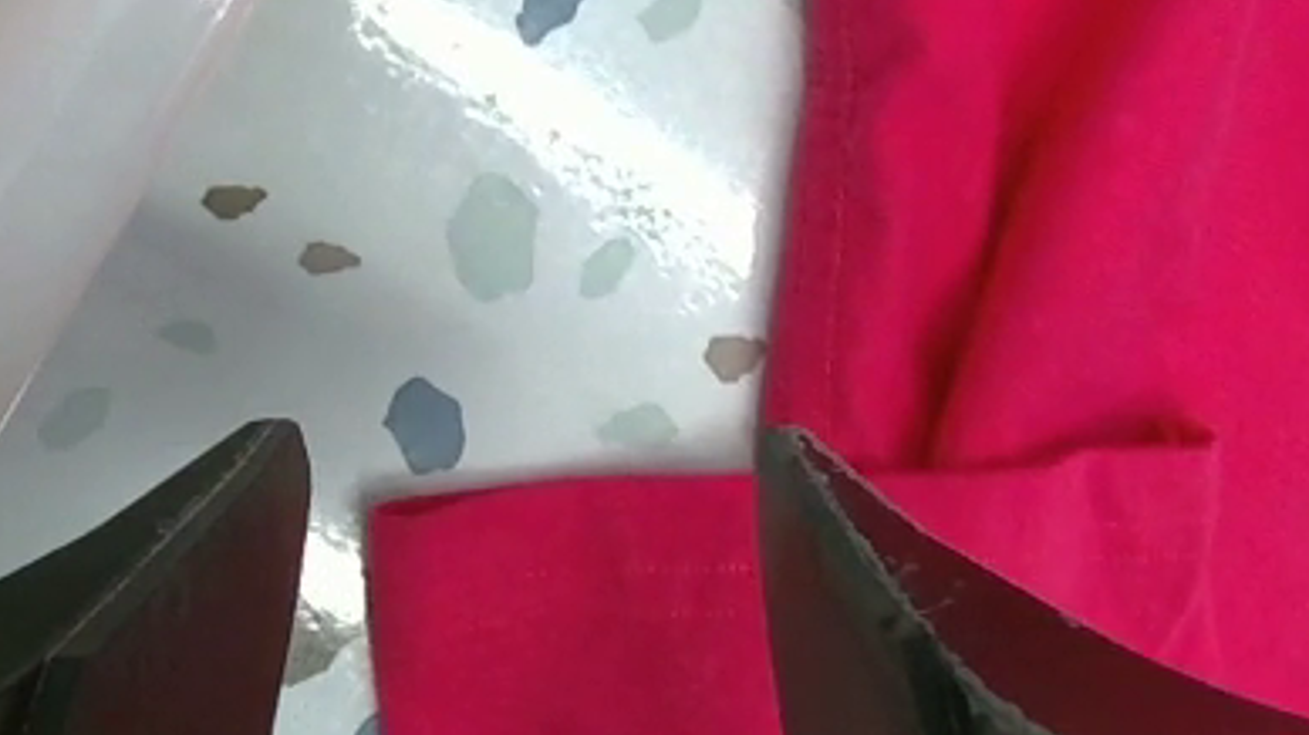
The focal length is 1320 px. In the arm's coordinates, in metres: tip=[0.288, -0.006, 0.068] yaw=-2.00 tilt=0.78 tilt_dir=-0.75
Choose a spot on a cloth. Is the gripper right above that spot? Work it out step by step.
Cloth: pixel (1219, 278)
Going straight down, the gripper lands at: (426, 351)
Gap right in the image: about 0.153 m
Gap up in the image: about 0.005 m
Image right, in the arm's axes = (cos(yaw), sin(yaw)) = (cos(-2.00), sin(-2.00)) = (-0.416, -0.909)
Image up, in the arm's axes = (-sin(yaw), cos(yaw)) = (0.909, -0.416)
Move = gap right * image right + gap up * image up = 0.153 * (-0.416, -0.909) + 0.005 * (0.909, -0.416) = (-0.059, -0.141) m
Target = tip + move = (0.288, -0.006) + (-0.059, -0.141) = (0.229, -0.147) m
Distance to move = sqrt((-0.059)^2 + (-0.141)^2) = 0.153 m
Lined up (within 0.02 m)? 0.153 >= 0.02, so no
